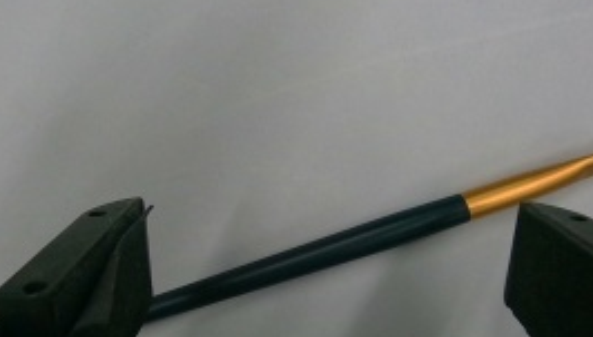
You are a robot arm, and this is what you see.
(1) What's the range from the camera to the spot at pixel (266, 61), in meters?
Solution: 0.13 m
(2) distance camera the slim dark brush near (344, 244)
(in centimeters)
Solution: 12 cm
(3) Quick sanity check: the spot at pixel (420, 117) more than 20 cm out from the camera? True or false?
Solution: false
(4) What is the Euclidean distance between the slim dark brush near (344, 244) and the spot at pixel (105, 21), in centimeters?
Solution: 9 cm
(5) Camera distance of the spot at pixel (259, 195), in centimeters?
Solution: 13 cm
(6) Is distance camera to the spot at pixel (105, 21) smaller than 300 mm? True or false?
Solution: true
